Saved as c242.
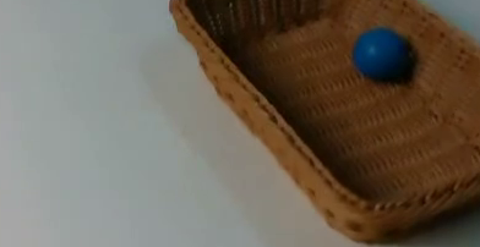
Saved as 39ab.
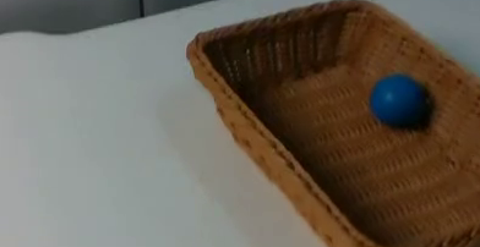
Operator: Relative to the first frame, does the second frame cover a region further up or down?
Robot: up
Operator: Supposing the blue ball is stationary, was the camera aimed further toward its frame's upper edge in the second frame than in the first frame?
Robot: yes
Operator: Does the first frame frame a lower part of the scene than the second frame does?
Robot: yes
